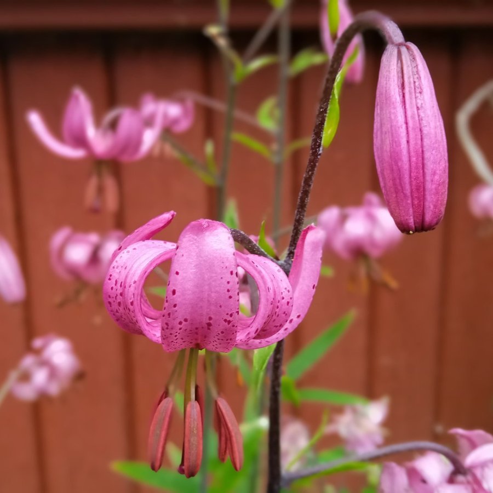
(1) Set the gripper width for the hanging flower head at (206, 313): how wide is it?
A: 2 in B: 1 in
Solution: A
(2) Of the two, the blurred pink flower at (103, 138) and the curved stem at (324, 103), which is closest to the camera?
A: the curved stem B: the blurred pink flower
Solution: A
(3) how long is the blurred pink flower at (103, 138) actually, not in the image
A: 4 in B: 2 in
Solution: B
